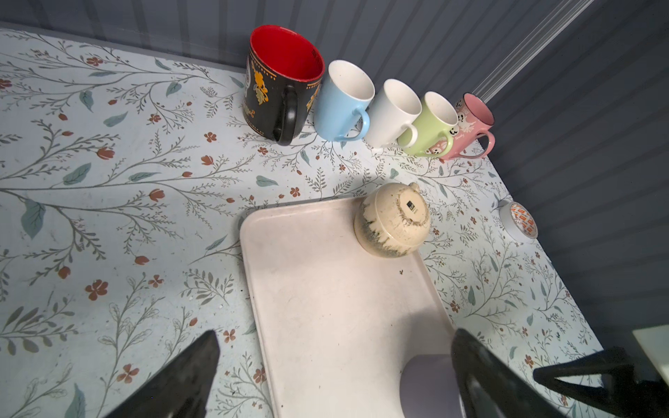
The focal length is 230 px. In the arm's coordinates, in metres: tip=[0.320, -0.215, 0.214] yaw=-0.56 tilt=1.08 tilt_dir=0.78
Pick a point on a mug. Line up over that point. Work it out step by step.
Mug: at (427, 383)
Where the gripper would land: (262, 357)
Offset right in the picture ≈ 0.175 m
Offset up in the picture ≈ -0.023 m
Picture right, in the arm's axes = (cos(yaw), sin(yaw)) = (cos(-0.56), sin(-0.56)) = (0.847, -0.531)
Picture up, in the arm's axes = (-sin(yaw), cos(yaw)) = (0.531, 0.847)
Move = offset right × picture right + offset up × picture up = 0.175 × (0.847, -0.531) + (-0.023) × (0.531, 0.847) = (0.136, -0.112) m
Goal = tip + move = (0.320, -0.215) + (0.136, -0.112) = (0.456, -0.327) m
Length of the move = √(0.136² + (-0.112)²) = 0.176 m
Lined up before the move (within 0.02 m)? 0.176 ≥ 0.02, so no
